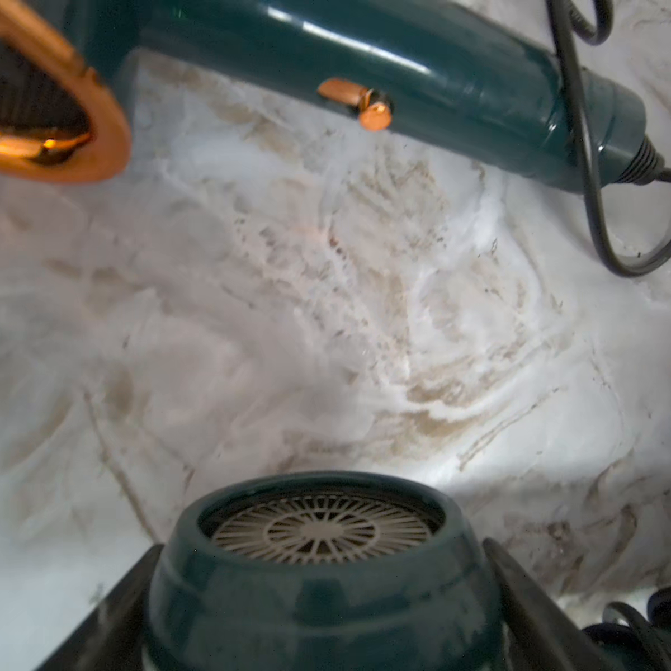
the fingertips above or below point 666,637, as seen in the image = above
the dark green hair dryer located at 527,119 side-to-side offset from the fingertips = 0.064 meters right
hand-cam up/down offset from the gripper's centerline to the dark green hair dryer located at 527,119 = 0.095 meters up
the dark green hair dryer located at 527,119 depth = 0.120 meters
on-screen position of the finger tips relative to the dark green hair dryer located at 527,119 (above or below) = below
